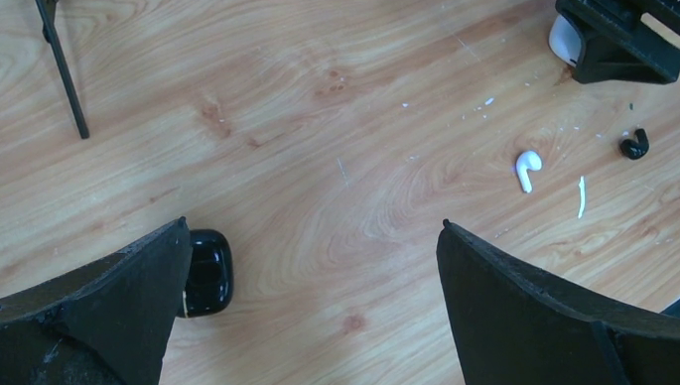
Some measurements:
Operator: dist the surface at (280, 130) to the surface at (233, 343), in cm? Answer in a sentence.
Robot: Measured point to point, the surface at (280, 130) and the surface at (233, 343) are 14.7 centimetres apart.
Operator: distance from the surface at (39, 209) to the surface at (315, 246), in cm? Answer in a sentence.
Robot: Measured point to point, the surface at (39, 209) and the surface at (315, 246) are 17.9 centimetres apart.
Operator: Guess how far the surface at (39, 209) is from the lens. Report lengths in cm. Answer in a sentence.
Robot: The depth of the surface at (39, 209) is 26.0 centimetres.
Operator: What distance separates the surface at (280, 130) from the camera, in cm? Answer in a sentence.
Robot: Judging by eye, the surface at (280, 130) is 30.1 centimetres from the camera.
